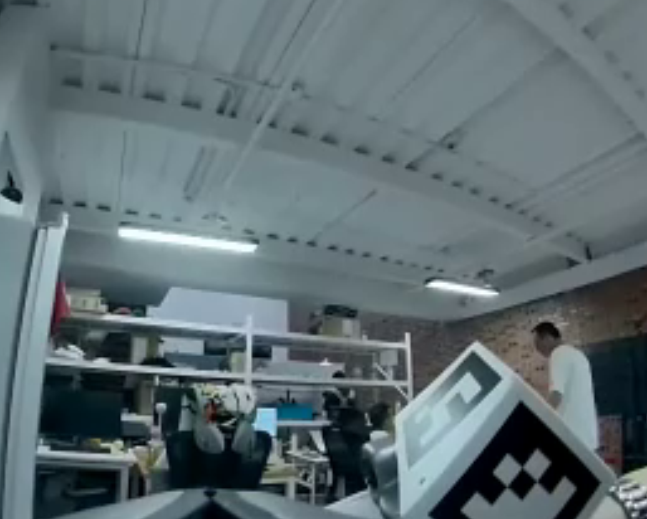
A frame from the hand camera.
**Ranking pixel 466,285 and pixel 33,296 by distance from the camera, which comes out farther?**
Pixel 466,285.

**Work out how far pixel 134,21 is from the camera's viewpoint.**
Approximately 160 centimetres.

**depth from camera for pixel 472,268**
Approximately 478 centimetres.

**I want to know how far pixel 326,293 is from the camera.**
Approximately 443 centimetres.

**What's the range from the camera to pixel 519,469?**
Approximately 13 centimetres.

